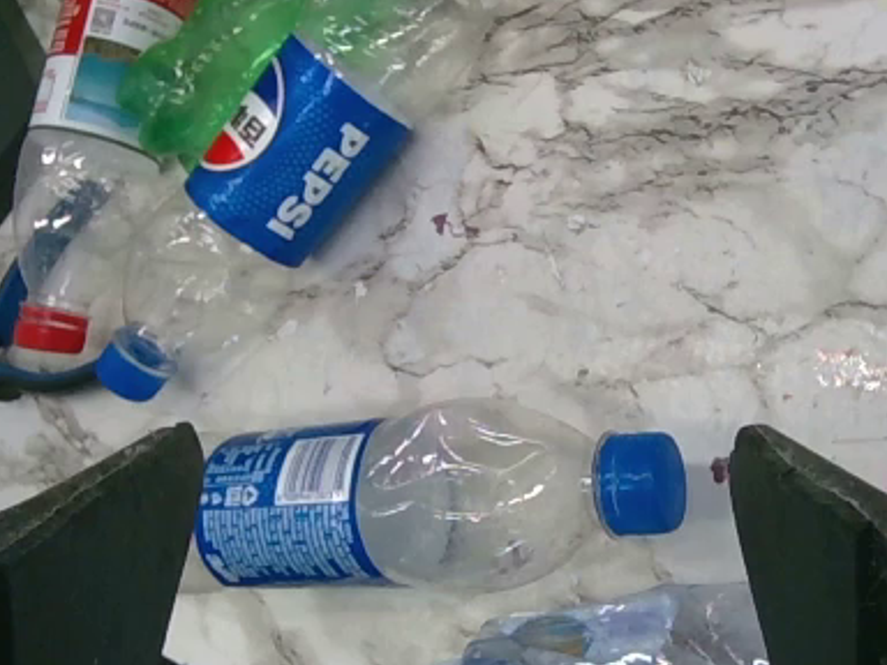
**Question:** my fingertips and the blue-capped Pepsi bottle at (384, 42), less than 40 cm apart? (Y/N)
**Answer:** Y

**Question:** How far ahead of the fingertips, in the direction they point, is the blue-labelled bottle at (472, 492)? Reply in plain English.
**Answer:** Along the tool axis, the blue-labelled bottle at (472, 492) sits beyond the tool tip by 5.8 cm.

